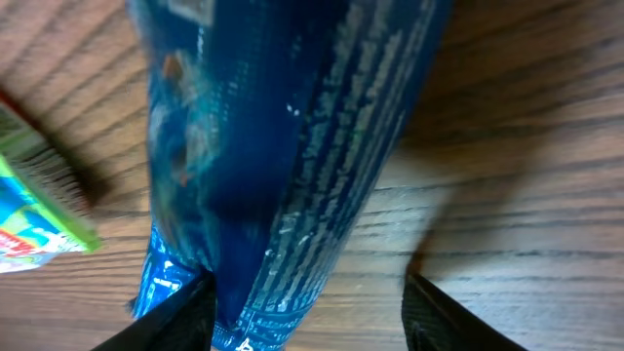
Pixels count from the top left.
Prompt: you're the gripper. is the pale green packet at [46, 227] less than 4cm from your fingertips?
Response: No.

